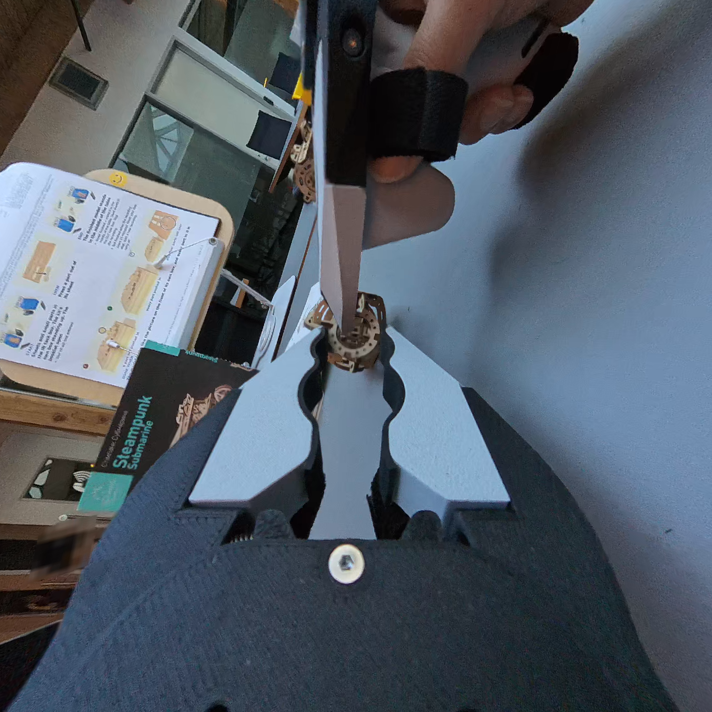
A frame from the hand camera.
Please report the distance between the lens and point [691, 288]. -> Its depth is about 3.3 inches.
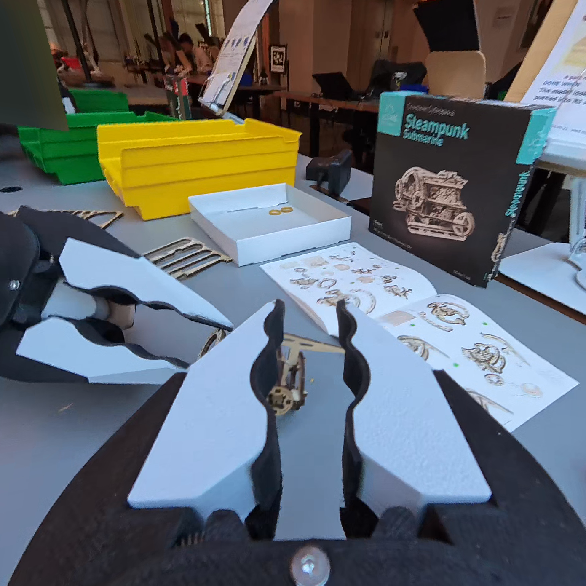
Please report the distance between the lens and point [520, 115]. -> Its depth is about 11.6 inches.
